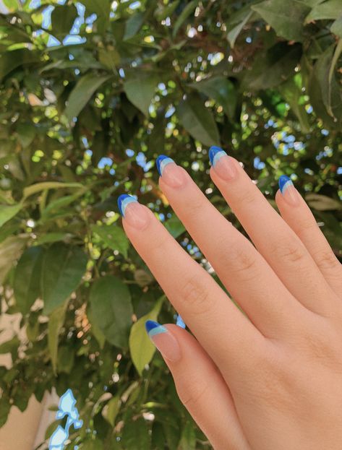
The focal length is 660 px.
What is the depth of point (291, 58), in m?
0.62
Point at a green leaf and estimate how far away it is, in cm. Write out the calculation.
Position in the image: (142, 339)
Edges: (138, 373), (161, 297)
Apparent size = √((161 - 138)² + (373 - 297)²) = 79 px
Actual size ≈ 7.5 cm
Depth = focal length × actual size / apparent size = 660 × 7.5 / 79 = 62.7 cm
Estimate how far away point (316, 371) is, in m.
0.43
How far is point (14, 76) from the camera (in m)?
0.74
